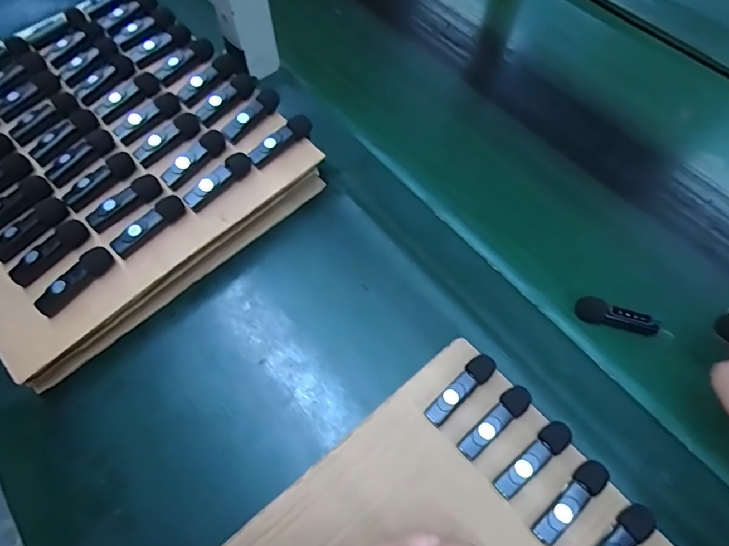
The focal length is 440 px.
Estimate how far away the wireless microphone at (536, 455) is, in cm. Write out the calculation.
Opposite edges: (499, 492), (566, 425)
Actual span across the line of sight ≈ 6.7 cm
Apparent span = √((566 − 499)² + (492 − 425)²) = 95 px
Depth = focal length × actual span / apparent span = 440 × 6.7 / 95 = 31.0 cm
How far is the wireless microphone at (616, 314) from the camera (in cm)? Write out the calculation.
Opposite edges: (574, 306), (659, 325)
Actual span across the line of sight ≈ 7.3 cm
Apparent span = √((659 − 574)² + (325 − 306)²) = 87 px
Depth = focal length × actual span / apparent span = 440 × 7.3 / 87 = 36.9 cm
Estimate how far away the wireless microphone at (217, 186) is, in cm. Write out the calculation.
Opposite edges: (186, 204), (248, 157)
Actual span across the line of sight ≈ 6.6 cm
Apparent span = √((248 − 186)² + (204 − 157)²) = 78 px
Depth = focal length × actual span / apparent span = 440 × 6.6 / 78 = 37.2 cm
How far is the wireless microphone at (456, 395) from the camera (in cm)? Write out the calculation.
Opposite edges: (428, 420), (491, 358)
Actual span across the line of sight ≈ 6.7 cm
Apparent span = √((491 − 428)² + (420 − 358)²) = 88 px
Depth = focal length × actual span / apparent span = 440 × 6.7 / 88 = 33.5 cm
